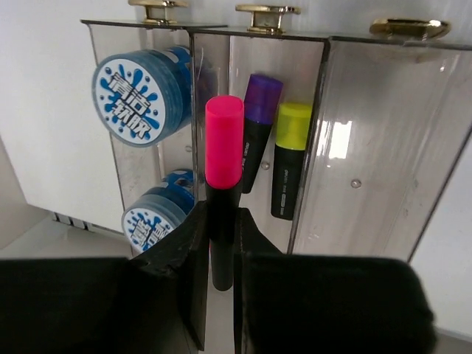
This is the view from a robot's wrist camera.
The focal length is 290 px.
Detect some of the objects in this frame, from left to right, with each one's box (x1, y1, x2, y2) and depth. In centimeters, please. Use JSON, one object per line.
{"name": "clear plastic organizer", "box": [85, 21, 472, 260], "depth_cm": 21.0}
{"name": "purple highlighter", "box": [243, 74, 283, 193], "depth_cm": 21.9}
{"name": "yellow highlighter", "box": [271, 103, 312, 221], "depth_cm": 21.8}

